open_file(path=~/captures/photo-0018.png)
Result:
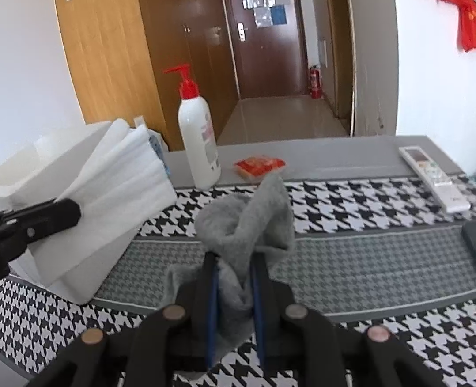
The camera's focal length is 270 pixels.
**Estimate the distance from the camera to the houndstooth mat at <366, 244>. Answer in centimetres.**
28.8

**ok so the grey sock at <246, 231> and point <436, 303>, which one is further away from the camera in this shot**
point <436, 303>

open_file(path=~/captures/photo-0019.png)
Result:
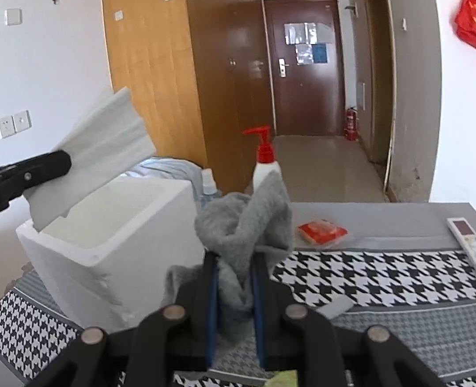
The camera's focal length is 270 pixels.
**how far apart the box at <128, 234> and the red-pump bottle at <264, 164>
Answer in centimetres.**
23.2

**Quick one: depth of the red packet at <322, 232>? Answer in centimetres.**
43.0

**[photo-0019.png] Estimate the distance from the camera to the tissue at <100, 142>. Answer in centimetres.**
18.4

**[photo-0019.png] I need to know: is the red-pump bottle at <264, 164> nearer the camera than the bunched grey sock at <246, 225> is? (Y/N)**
N.

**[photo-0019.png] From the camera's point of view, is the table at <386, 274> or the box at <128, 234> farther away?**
table

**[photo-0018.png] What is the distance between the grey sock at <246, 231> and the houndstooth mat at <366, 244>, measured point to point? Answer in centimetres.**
23.2

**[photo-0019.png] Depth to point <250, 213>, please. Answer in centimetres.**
11.8

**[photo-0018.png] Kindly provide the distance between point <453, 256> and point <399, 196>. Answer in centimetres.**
13.3

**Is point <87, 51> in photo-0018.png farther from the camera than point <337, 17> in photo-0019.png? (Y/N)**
N.

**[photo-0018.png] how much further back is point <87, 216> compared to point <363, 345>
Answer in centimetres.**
9.8

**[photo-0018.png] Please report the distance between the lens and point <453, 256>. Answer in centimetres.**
23.7

